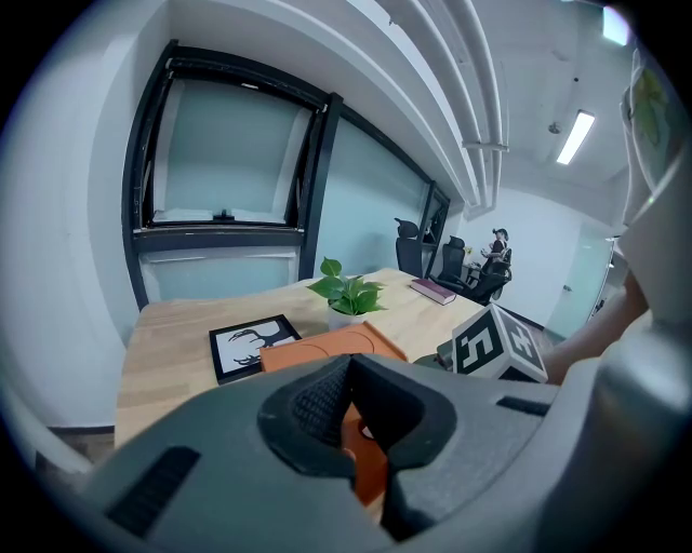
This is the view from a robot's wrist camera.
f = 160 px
Q1. What distance is the spot at pixel <217, 366> from the camera at? Reply in plain English.
A1. About 0.247 metres from the camera.

Q2. Estimate the distance between the camera and the spot at pixel <443, 136>. Reply in plain English.
A2. 1.077 metres or so.

Q3. In terms of distance to the camera, which is greater: the spot at pixel <320, 244> or the spot at pixel <284, 237>? Reply in plain English.
A3. I think the spot at pixel <320, 244>.

